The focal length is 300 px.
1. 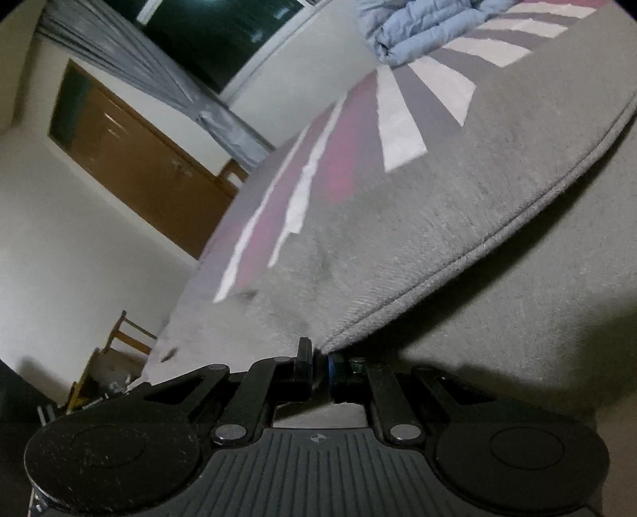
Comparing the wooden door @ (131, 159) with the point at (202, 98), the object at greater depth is the wooden door @ (131, 159).
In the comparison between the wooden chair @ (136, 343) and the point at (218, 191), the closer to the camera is the wooden chair @ (136, 343).
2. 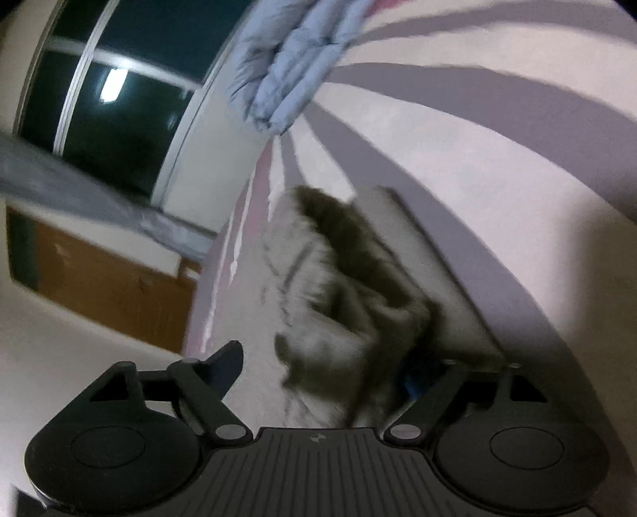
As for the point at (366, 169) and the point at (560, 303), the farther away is the point at (366, 169).
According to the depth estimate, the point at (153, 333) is 7.2 feet from the camera.
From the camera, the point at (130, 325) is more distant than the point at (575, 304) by 6.6 feet.
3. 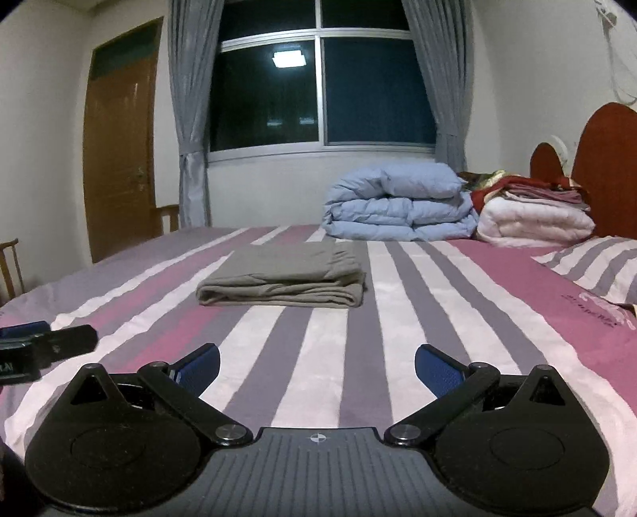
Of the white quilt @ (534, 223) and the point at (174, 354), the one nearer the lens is the point at (174, 354).
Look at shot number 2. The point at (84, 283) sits 5.9 feet from the camera.
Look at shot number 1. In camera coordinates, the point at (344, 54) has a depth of 4.2 feet.
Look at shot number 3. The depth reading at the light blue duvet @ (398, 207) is 3.2 feet.
